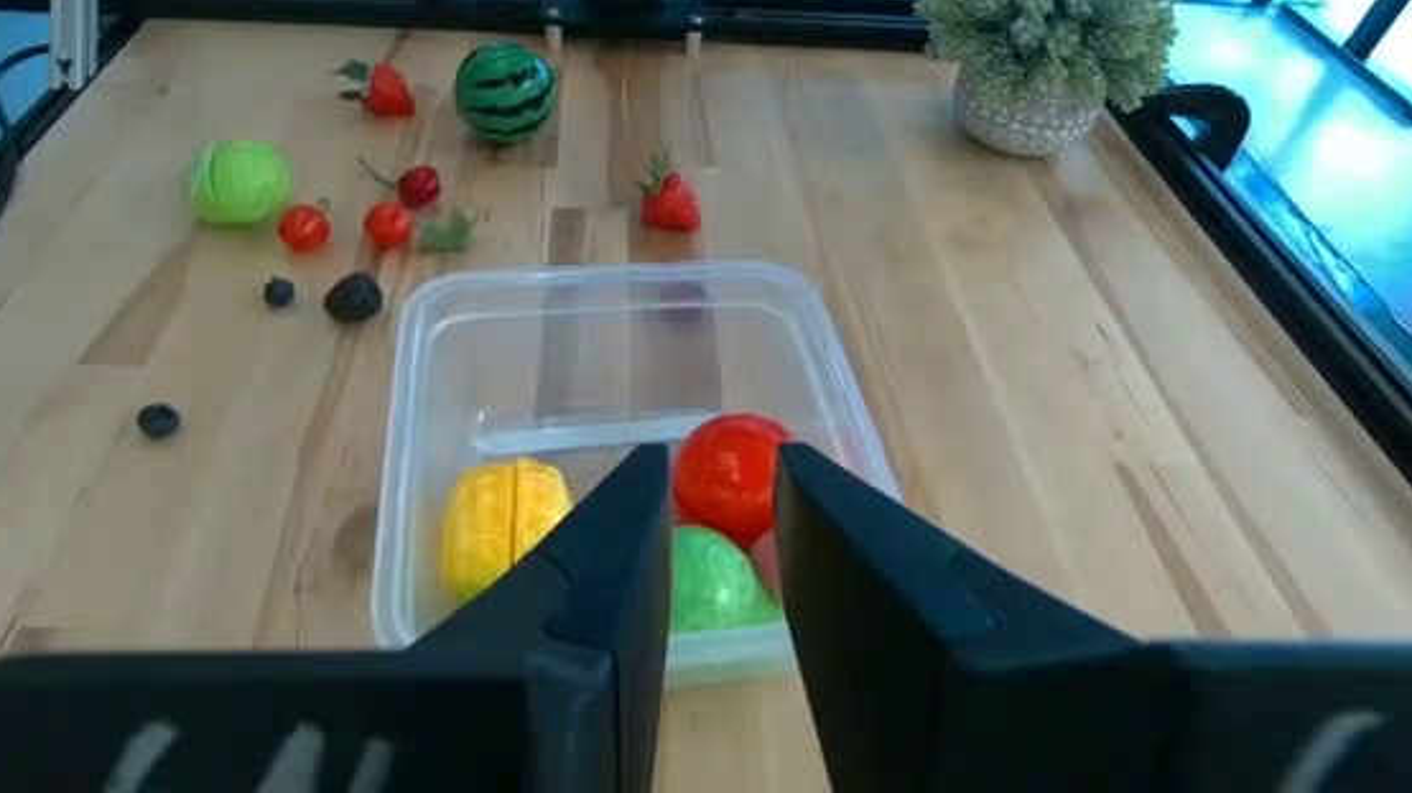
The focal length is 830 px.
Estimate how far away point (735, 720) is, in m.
0.280
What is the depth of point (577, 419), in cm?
36.2
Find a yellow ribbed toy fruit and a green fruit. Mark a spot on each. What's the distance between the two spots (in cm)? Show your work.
Yellow ribbed toy fruit: pixel (513, 498), depth ~ 29.0 cm
Green fruit: pixel (505, 77), depth ~ 46.8 cm
Difference across the image ~ 20.7 cm
Depth difference = 46.8 - 29.0 = 17.8 cm
Distance = sqrt(difference across the image**2 + depth difference**2) = sqrt(20.7**2 + 17.8**2) = 27.3 cm
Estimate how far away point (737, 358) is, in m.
0.396
